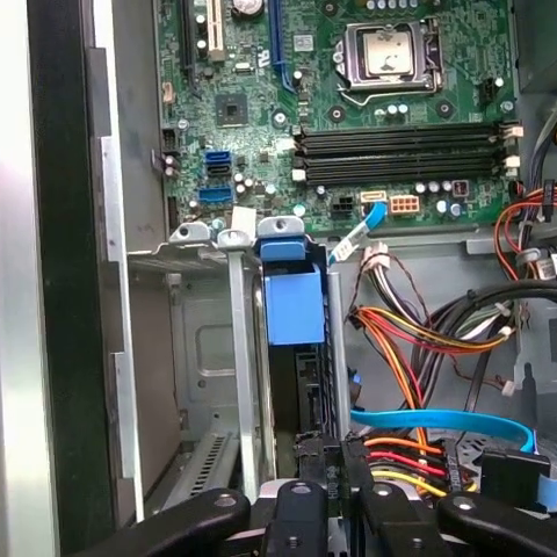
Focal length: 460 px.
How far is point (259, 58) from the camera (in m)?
0.319
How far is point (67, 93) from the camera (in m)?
0.158
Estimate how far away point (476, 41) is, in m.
0.323
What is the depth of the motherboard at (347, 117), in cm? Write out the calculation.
Real size: about 24.8 cm
Opposite edges: (161, 117), (514, 117)
Size in pixels = 514 - 161 = 353 px
Depth = focal length * real size / size in pixels = 460 * 24.8 / 353 = 32.3 cm
